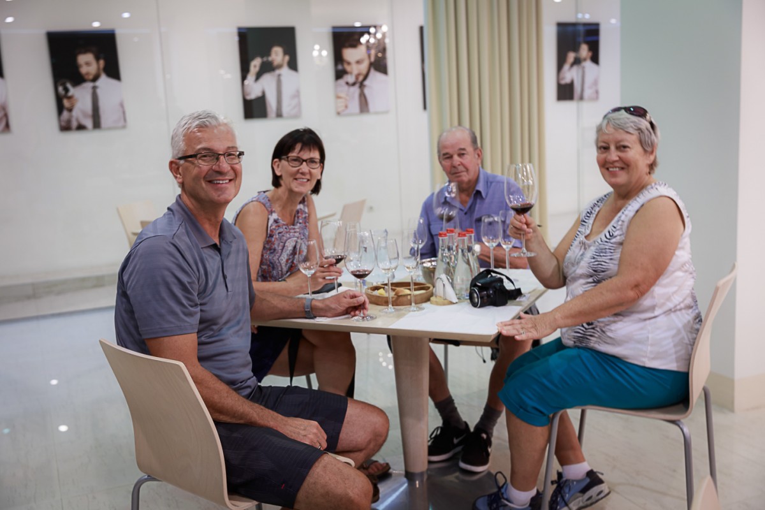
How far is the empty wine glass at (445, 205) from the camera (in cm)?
296.3
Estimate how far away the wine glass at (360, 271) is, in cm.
220.9
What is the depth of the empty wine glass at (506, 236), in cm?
254.5
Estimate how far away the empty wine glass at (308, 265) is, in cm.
228.1
